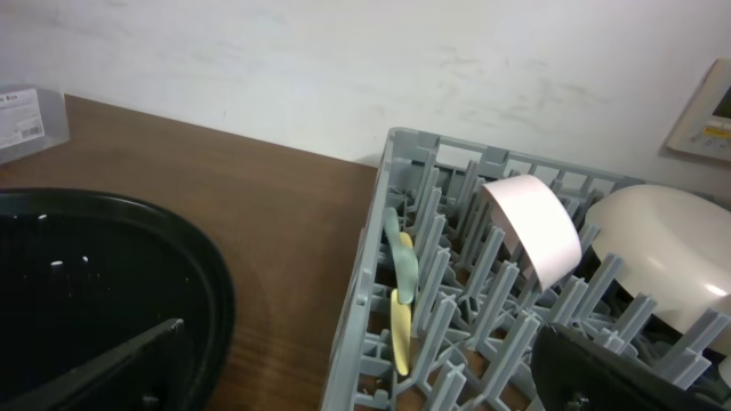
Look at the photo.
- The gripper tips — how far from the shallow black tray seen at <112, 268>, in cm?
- 32.5 centimeters
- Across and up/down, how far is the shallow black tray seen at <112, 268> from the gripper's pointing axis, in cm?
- left: 22.5 centimeters and down: 11.8 centimeters
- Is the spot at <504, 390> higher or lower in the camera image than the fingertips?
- lower
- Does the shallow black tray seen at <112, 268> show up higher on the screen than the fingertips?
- yes
